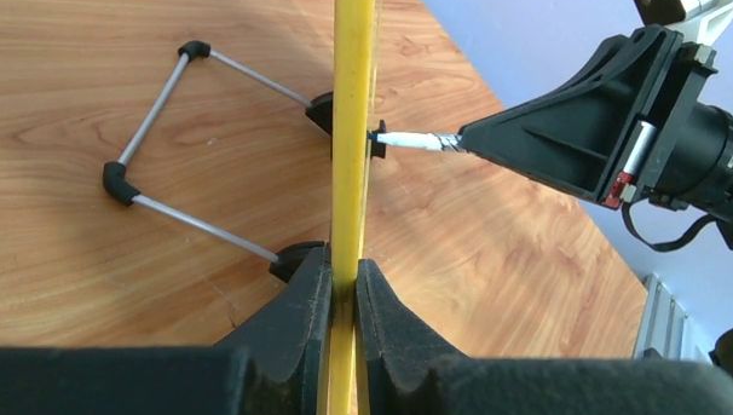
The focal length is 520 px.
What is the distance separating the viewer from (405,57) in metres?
0.614

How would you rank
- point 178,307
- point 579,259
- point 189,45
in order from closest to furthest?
point 178,307
point 189,45
point 579,259

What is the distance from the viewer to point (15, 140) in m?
0.242

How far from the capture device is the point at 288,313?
3.78 inches

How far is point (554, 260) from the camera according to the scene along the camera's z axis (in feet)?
1.869

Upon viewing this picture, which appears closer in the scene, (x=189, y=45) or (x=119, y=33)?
(x=119, y=33)

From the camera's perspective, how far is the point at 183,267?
0.266 meters

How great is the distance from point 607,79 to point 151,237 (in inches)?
10.07

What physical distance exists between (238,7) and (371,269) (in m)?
0.374

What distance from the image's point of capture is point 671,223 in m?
0.742

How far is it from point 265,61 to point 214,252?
19.5 centimetres

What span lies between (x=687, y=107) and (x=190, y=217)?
0.894ft

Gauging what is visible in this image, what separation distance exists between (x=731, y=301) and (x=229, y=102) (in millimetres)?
735

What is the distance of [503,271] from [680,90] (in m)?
0.242

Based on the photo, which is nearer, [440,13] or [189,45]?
[189,45]

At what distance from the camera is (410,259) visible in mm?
400

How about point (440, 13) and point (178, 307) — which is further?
point (440, 13)

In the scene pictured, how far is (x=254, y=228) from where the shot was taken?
313 mm

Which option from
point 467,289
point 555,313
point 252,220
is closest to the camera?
point 252,220

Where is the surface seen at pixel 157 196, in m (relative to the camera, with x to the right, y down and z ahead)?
(-0.114, -0.006, 0.279)

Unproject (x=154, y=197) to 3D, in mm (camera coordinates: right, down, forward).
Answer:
(-115, -5, 277)

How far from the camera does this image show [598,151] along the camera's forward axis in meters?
0.295

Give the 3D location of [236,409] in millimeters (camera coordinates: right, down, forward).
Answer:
(-8, 13, 33)
